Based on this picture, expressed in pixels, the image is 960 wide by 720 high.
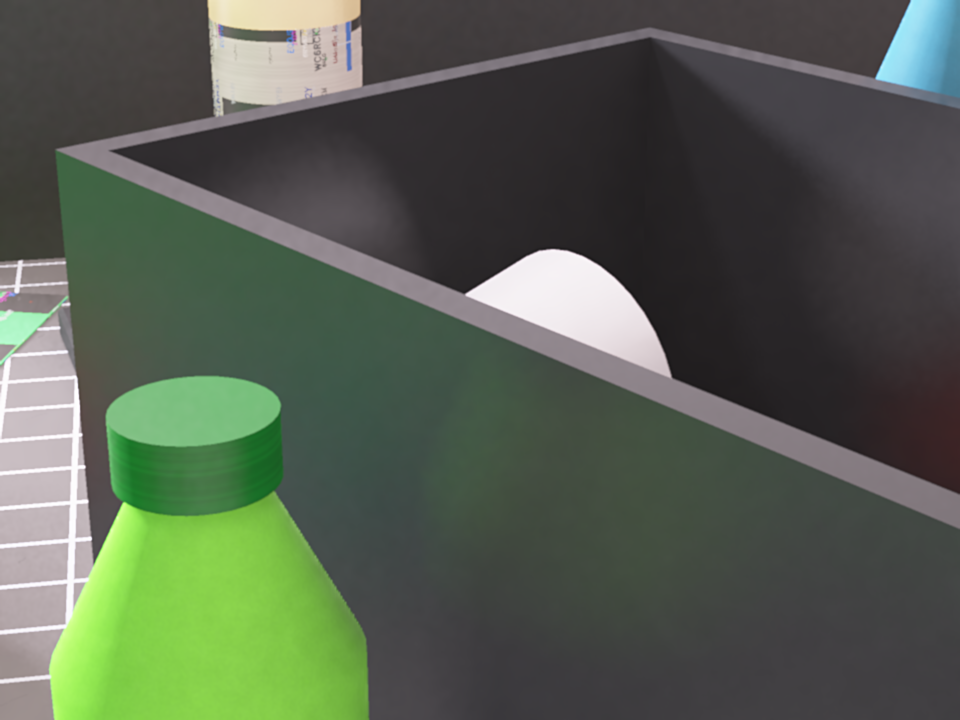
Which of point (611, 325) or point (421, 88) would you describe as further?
point (421, 88)

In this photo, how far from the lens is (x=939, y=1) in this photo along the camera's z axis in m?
0.560

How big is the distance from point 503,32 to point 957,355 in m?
0.546

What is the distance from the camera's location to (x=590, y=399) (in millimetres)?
319

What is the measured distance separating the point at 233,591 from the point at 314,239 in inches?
3.50

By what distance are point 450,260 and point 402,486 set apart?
6.56 inches

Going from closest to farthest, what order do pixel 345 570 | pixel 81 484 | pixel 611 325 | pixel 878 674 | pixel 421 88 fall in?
pixel 878 674 → pixel 345 570 → pixel 611 325 → pixel 421 88 → pixel 81 484

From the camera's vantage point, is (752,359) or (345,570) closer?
(345,570)

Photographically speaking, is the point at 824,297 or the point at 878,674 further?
the point at 824,297

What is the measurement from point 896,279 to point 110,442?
257 millimetres

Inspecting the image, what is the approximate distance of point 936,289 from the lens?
497 millimetres

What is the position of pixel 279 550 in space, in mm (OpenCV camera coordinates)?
(-35, 33, 329)

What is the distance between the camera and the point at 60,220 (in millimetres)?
997

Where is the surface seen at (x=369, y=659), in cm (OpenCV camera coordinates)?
(-2.3, 6.3, 39.5)

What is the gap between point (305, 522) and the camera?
400mm

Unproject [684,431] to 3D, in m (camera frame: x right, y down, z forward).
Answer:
(0.033, 0.012, 0.303)

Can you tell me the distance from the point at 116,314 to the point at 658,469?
17.7 cm

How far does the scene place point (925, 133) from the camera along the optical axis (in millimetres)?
487

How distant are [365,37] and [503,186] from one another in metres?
0.478

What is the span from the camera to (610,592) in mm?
328

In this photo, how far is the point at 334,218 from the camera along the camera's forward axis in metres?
0.495

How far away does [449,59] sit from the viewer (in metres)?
1.003

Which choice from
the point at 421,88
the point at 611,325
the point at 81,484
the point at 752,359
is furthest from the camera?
the point at 81,484
